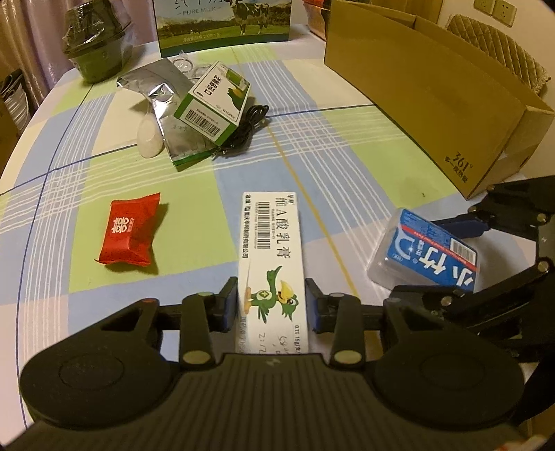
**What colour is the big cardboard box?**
The big cardboard box is brown.

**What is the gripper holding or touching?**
The gripper has a white box with a barcode and a green and yellow picture between its fingers.

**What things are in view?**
In view are a striped tablecloth, a white box with a barcode, a small red packet, a green and white box, a silvery packet, a blue and white package, a brown cardboard box and black grippers.

**Can you tell me whether the spot at pixel [413, 100] or the white ointment box at [271, 256] is closer to the camera?**
white ointment box at [271, 256]

**For this image, determine the depth of the spot at pixel [302, 80]. [centimetres]**
34.4

